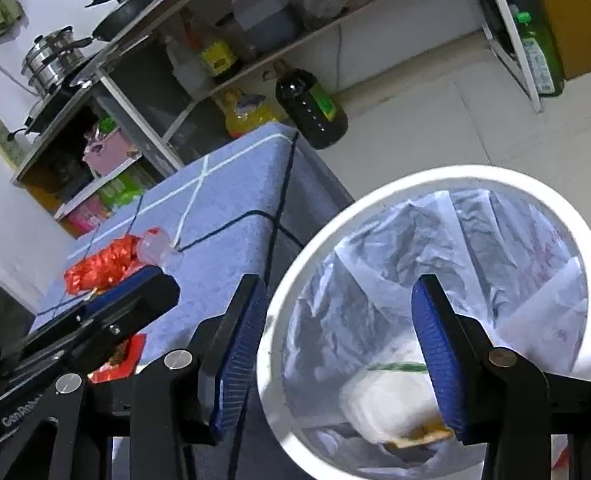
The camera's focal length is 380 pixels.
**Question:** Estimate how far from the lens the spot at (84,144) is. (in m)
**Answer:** Looks like 1.256 metres.

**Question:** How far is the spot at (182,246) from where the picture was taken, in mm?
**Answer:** 435 millimetres from the camera.

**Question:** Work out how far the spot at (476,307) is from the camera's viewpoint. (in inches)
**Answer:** I'd say 13.9 inches.

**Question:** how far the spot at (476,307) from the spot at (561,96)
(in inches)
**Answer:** Around 31.1 inches, point to point.

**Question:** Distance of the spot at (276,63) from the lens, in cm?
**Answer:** The camera is 117.7 centimetres from the spot at (276,63).

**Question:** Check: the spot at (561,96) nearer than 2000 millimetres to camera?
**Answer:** Yes.

